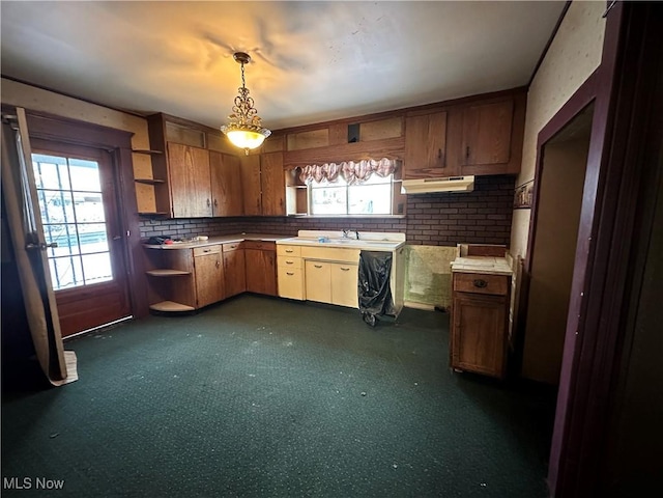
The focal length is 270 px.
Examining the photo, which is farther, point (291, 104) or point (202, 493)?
point (291, 104)

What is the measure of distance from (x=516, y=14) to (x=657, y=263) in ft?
5.37

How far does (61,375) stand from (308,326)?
82.6 inches

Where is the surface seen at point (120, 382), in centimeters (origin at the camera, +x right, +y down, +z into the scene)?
(-165, 104, 210)

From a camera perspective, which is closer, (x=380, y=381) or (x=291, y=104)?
(x=380, y=381)

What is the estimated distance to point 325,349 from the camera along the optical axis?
258 centimetres

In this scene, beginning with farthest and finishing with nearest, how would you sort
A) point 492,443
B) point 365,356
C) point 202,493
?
1. point 365,356
2. point 492,443
3. point 202,493

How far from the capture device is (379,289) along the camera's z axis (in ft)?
10.2

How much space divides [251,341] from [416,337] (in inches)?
67.1

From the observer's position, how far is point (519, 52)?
6.74 feet

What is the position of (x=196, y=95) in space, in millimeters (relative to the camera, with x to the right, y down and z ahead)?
(-1419, -1604, 2809)

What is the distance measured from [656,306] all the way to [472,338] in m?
1.18

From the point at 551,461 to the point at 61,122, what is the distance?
4573mm

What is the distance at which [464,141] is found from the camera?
9.56 feet

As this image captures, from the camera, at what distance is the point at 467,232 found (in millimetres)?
3240

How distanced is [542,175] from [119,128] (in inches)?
168

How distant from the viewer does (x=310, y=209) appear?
13.7ft

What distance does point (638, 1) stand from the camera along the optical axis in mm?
858

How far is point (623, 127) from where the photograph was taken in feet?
3.03

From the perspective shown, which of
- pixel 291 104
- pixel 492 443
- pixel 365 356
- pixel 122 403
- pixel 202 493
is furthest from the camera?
pixel 291 104

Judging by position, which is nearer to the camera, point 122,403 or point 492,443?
point 492,443

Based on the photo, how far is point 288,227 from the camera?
4438 mm

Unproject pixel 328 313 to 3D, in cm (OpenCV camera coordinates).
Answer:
(-3, 84, 346)
